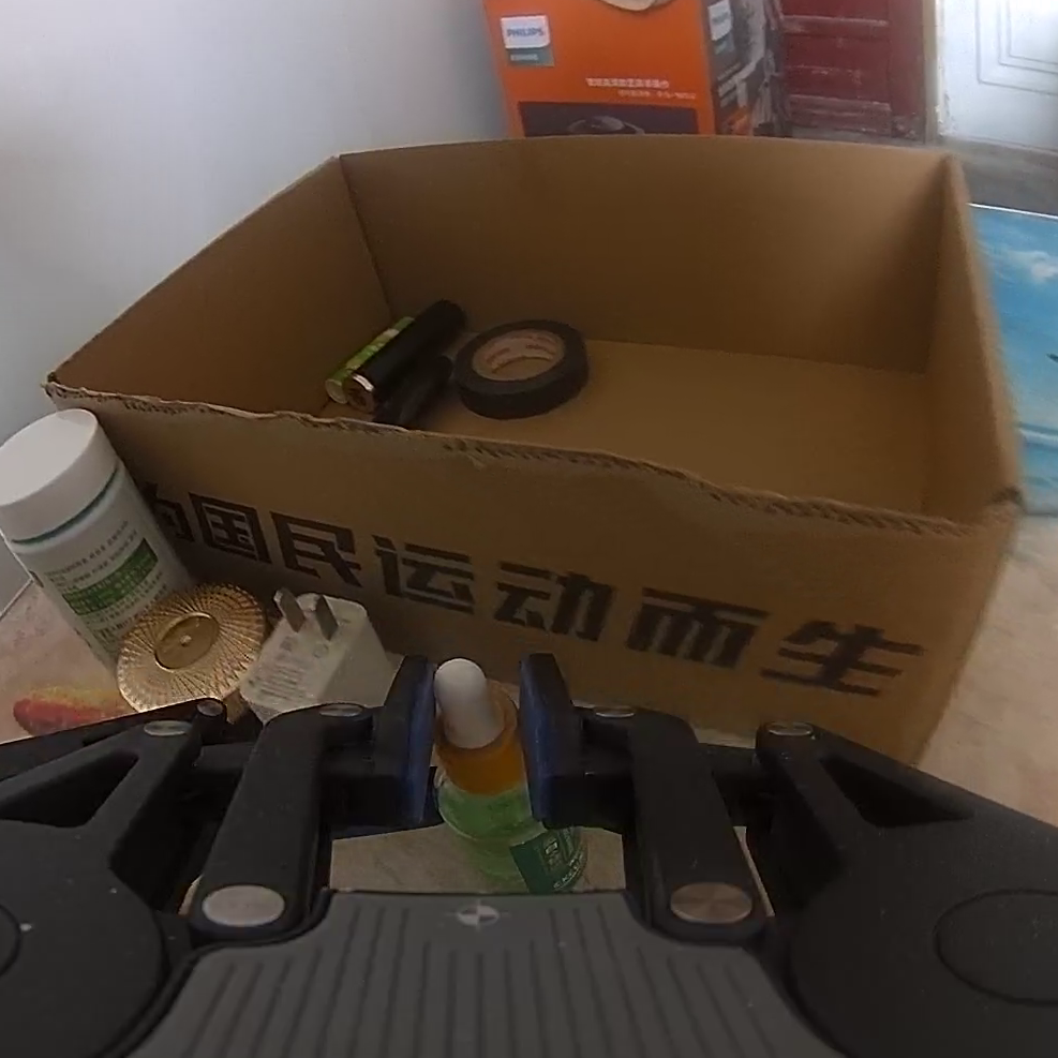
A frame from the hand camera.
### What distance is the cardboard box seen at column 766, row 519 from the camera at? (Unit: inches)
6.0 in

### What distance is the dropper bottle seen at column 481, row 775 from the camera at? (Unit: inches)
4.9 in

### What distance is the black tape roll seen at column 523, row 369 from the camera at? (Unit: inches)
14.9 in

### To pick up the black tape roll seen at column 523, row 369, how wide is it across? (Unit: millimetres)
62 mm

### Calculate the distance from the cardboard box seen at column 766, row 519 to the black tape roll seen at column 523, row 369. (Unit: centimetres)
23.7 cm

